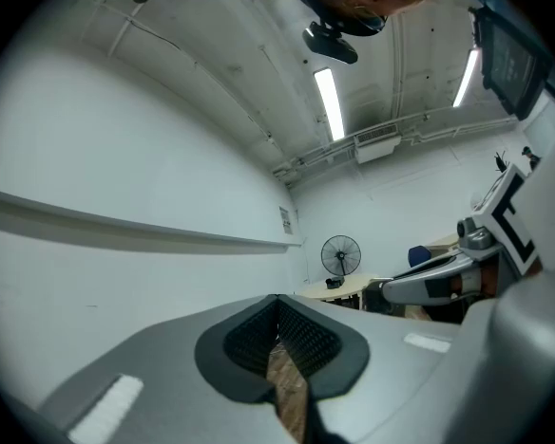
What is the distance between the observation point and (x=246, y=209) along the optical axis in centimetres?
182.6

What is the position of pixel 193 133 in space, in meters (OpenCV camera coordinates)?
(-0.932, -0.993, 1.333)

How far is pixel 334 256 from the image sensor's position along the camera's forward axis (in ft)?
9.00

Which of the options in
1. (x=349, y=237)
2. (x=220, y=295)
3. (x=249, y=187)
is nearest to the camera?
(x=220, y=295)

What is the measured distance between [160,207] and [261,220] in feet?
4.45

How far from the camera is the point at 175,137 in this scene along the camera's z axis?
111.0 centimetres

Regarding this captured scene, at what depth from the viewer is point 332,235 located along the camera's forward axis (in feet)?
10.13

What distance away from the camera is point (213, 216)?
51.38 inches

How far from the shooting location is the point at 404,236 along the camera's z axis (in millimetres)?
2422

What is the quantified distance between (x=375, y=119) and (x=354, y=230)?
8.059 ft

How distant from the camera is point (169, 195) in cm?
95.8

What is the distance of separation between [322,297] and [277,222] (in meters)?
1.56

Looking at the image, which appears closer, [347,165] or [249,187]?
[249,187]

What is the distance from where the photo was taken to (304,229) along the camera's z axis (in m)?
3.38

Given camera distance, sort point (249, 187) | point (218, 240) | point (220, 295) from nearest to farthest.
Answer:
point (220, 295)
point (218, 240)
point (249, 187)

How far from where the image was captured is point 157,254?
0.88 m

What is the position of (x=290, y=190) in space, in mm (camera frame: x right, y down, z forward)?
(334, -840, 3711)

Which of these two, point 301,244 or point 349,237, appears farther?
point 301,244

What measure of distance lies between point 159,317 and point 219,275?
661mm

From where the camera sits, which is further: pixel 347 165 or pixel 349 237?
pixel 347 165

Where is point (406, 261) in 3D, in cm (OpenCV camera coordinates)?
(270.0, 80.4, 232.3)

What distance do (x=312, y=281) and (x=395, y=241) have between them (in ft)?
6.69

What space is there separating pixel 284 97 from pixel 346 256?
301.9cm
